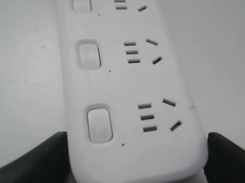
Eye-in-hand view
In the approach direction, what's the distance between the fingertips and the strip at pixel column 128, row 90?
approximately 1.4 cm

